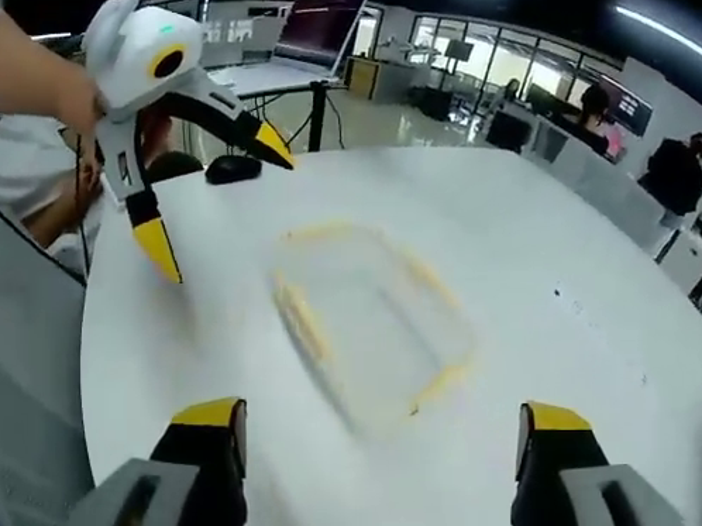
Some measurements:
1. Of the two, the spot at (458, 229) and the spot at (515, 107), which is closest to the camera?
The spot at (458, 229)
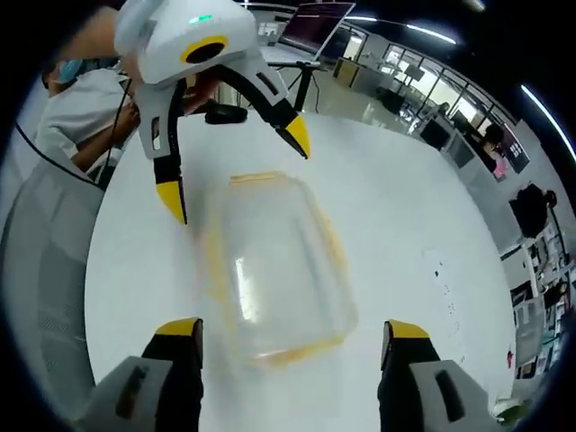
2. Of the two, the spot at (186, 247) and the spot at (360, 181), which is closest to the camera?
The spot at (186, 247)
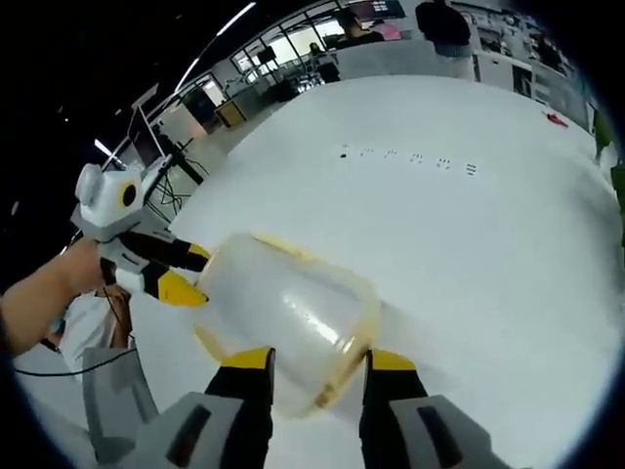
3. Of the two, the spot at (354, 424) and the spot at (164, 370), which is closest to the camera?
The spot at (354, 424)
